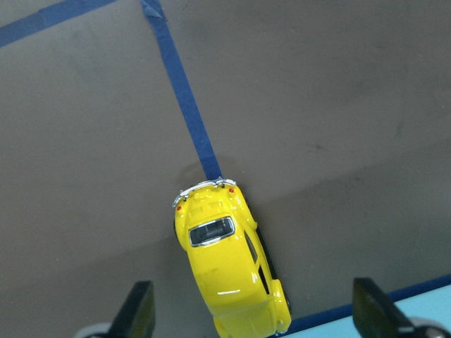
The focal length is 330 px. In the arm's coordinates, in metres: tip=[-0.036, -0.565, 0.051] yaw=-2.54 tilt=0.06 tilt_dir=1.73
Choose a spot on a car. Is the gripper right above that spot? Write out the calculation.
Car: pixel (229, 264)
Spot straight below the gripper: (249, 267)
Error right in the image ~ -0.012 m
Error up in the image ~ 0.002 m
Image right, in the arm's axes = (cos(yaw), sin(yaw)) = (cos(-2.54), sin(-2.54)) = (-0.824, -0.566)
Image up, in the arm's axes = (-sin(yaw), cos(yaw)) = (0.566, -0.824)
Move = error right * image right + error up * image up = -0.012 * (-0.824, -0.566) + 0.002 * (0.566, -0.824) = (0.011, 0.005) m
Goal = tip + move = (-0.036, -0.565) + (0.011, 0.005) = (-0.025, -0.560) m
Length of the move = sqrt(0.011**2 + 0.005**2) = 0.012 m
Lined up (within 0.02 m)? 0.012 < 0.02, so yes
